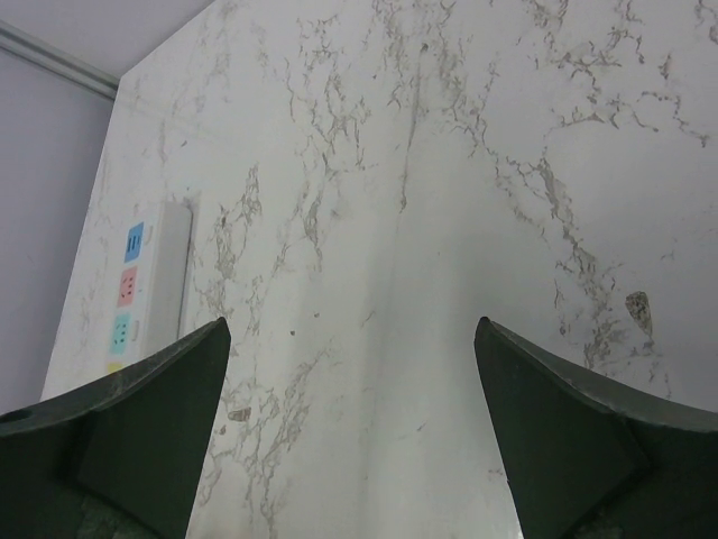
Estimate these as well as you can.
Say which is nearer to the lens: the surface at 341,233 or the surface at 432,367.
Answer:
I'd say the surface at 432,367.
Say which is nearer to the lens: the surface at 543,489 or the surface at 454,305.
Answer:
I'd say the surface at 543,489.
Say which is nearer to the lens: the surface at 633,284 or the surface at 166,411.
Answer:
I'd say the surface at 166,411.
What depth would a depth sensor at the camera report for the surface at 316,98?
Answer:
About 30.9 centimetres from the camera.
